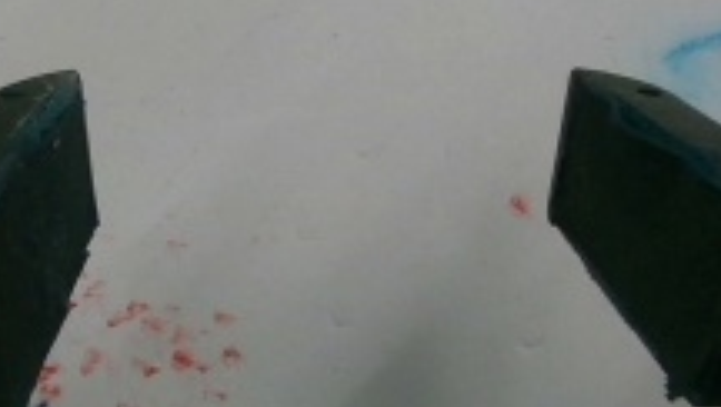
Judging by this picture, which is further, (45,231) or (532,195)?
(532,195)

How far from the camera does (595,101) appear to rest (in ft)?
0.34

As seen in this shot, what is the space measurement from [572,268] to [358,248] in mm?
43

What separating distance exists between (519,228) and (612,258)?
0.05 m

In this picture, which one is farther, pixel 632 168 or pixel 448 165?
pixel 448 165

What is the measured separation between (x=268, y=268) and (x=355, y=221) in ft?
0.07

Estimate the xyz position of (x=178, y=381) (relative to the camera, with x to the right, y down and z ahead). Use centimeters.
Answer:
(-3.8, 3.7, 14.9)

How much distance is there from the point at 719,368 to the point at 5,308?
0.08 meters

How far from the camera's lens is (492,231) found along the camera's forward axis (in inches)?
6.14

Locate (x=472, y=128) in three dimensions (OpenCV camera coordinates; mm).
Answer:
(25, -17, 169)

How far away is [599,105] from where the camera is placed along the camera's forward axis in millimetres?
103

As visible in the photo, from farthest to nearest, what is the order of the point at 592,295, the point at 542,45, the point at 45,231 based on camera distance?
1. the point at 542,45
2. the point at 592,295
3. the point at 45,231

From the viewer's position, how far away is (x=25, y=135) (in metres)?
0.08

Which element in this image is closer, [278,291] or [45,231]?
[45,231]

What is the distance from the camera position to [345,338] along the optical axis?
149mm

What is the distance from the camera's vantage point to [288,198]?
166mm

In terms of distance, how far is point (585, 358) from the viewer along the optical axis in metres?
0.14

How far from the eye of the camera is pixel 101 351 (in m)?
0.15

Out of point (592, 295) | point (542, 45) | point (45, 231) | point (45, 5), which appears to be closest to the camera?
point (45, 231)

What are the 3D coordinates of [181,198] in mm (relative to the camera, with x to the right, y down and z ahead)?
(-43, -1, 170)

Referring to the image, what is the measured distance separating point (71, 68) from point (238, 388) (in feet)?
0.35

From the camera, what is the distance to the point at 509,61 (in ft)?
0.58
